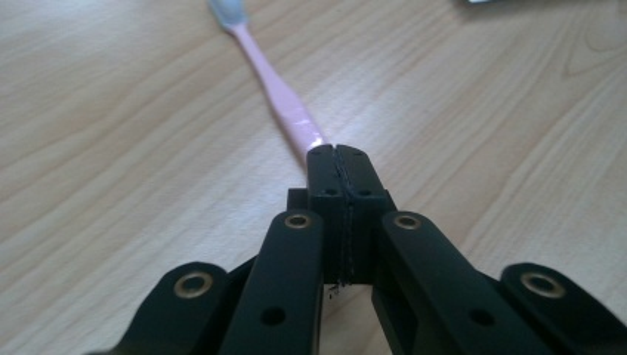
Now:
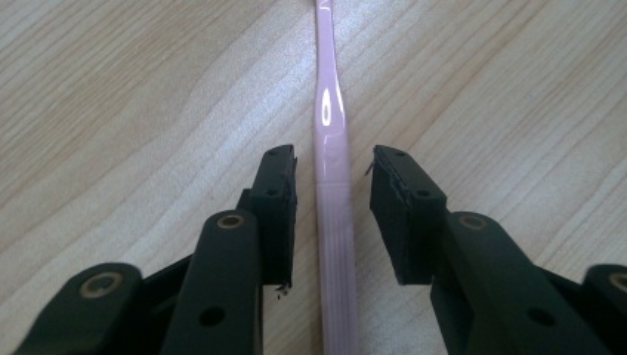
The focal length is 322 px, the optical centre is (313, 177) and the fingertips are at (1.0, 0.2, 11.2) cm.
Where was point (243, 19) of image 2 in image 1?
[181, 48]
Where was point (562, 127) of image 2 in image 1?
[460, 137]
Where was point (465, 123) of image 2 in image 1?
[371, 130]
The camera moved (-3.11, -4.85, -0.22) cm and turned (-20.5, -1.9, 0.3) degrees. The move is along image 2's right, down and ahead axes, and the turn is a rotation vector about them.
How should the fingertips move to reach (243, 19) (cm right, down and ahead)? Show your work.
Same point in image 1: (181, 48)
Lens distortion: small
Without the rotation = (181, 48) rotated by (20.5, 1.9, -0.3) degrees = (161, -112)
Shift in y = -112 - 19 = -131 px
Pixels from centre = -112 - 177 = -289 px
Depth = (focal length · move down - pixels from centre · move ahead) / shift = (322 · (-4.85) - (-289) · (-0.22)) / (-131) = (-1561.7 - 63.58) / (-131) = -1625.28 / (-131) = 12.4 cm
Right of the camera = (x - centre x) · depth / focal length = (243 - 313) · 12.4 / 322 = -2.7 cm
Down from the camera = (y - centre y) · depth / focal length = (19 - 177) · 12.4 / 322 = -6.1 cm
Offset = (right, down, depth) - fingertips = (-2.7, -6.1, 12.4) - (1.0, 0.2, 11.2) = (-3.7, -6.3, 1.2) cm
Between the fingers? no
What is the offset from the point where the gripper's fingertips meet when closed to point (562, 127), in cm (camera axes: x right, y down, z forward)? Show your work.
Same point in image 1: (460, 137)
Lens distortion: small
Without the rotation = (460, 137) rotated by (20.5, 1.9, -0.3) degrees = (492, 6)
Shift in y = 6 - 127 = -121 px
Pixels from centre = 6 - 177 = -171 px
Depth = (focal length · move down - pixels from centre · move ahead) / shift = (322 · (-4.85) - (-171) · (-0.22)) / (-121) = (-1561.7 - 37.62) / (-121) = -1599.32 / (-121) = 13.2 cm
Right of the camera = (x - centre x) · depth / focal length = (562 - 313) · 13.2 / 322 = 10.2 cm
Down from the camera = (y - centre y) · depth / focal length = (127 - 177) · 13.2 / 322 = -2.0 cm
Offset = (right, down, depth) - fingertips = (10.2, -2.0, 13.2) - (1.0, 0.2, 11.2) = (9.2, -2.2, 2.0) cm
Between the fingers? no
